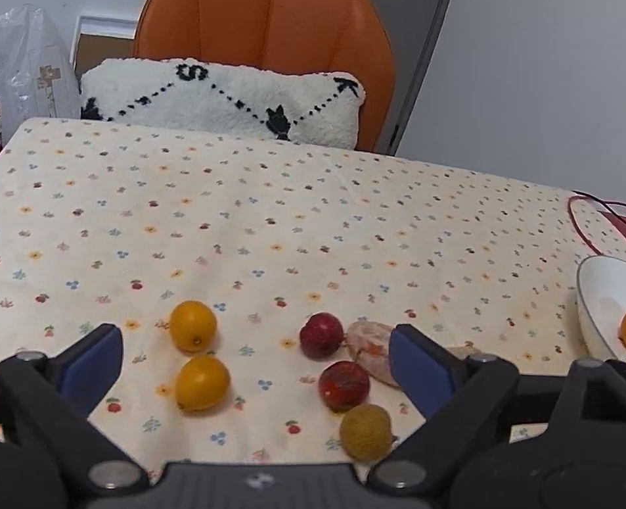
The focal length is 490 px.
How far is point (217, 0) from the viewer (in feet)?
2.44

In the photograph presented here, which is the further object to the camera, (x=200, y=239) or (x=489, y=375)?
(x=200, y=239)

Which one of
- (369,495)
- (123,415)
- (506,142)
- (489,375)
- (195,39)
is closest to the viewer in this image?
(369,495)

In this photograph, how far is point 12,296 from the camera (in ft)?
0.75

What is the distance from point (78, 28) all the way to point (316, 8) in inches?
42.61

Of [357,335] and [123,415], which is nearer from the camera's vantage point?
[123,415]

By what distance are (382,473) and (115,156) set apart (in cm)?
36.9

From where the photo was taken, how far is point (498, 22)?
58.20 inches

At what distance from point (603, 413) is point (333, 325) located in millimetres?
188

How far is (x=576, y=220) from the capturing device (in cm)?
55.6

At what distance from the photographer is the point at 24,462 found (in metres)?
0.06

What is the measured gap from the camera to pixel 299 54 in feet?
2.79

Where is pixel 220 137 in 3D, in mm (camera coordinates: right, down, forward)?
(-88, -111, 451)

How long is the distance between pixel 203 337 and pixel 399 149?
2.00 metres

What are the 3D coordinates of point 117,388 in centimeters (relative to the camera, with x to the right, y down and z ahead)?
(-9.0, 6.5, 21.1)

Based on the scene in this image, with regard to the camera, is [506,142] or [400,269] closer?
[400,269]

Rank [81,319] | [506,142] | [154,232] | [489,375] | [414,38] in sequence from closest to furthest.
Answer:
[489,375], [81,319], [154,232], [506,142], [414,38]

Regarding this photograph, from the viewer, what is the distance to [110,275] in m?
0.27

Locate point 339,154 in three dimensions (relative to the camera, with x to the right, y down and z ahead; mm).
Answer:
(28, -103, 496)

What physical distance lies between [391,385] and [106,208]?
8.65 inches

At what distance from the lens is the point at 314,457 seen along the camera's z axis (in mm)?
217

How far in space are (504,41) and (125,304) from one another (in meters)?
1.62

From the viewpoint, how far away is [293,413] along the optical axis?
233mm
